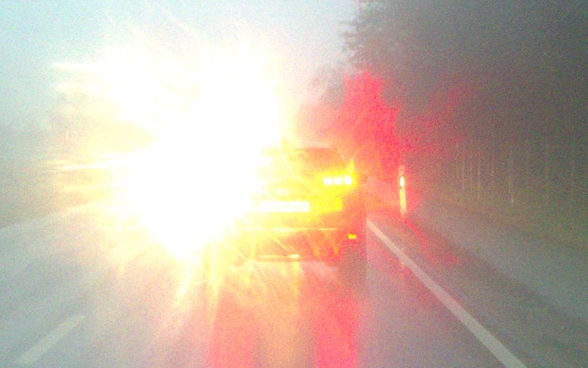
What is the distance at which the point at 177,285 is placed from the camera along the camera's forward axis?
21665mm

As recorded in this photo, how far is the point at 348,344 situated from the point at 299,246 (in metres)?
1.11

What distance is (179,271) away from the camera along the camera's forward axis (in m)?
21.8

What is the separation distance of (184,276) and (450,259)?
271 cm

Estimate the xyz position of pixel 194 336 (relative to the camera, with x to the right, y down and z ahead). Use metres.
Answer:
(-1.01, 1.53, 21.75)

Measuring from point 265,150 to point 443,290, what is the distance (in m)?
2.30

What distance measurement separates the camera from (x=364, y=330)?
21.8 metres

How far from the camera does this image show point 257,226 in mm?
21743

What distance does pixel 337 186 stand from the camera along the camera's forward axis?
21.8 m

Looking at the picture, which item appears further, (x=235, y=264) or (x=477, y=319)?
(x=235, y=264)

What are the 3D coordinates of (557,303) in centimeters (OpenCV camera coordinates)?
(267, 120, 2176)

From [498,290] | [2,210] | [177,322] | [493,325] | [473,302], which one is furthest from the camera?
[2,210]

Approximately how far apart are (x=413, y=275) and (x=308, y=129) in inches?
71.9

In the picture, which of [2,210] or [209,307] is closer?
[209,307]

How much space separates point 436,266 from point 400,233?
507mm

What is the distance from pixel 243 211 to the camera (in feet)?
71.5

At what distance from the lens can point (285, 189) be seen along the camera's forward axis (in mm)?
21702

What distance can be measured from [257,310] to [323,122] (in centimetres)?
202

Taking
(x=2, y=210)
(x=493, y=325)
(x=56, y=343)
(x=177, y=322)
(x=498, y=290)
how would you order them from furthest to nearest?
1. (x=2, y=210)
2. (x=498, y=290)
3. (x=177, y=322)
4. (x=493, y=325)
5. (x=56, y=343)

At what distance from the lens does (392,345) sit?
2175cm

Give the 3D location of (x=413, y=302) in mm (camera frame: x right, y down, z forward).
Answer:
(1217, 1197, 21742)

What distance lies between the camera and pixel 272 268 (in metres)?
22.0

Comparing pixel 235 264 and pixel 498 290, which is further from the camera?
pixel 498 290
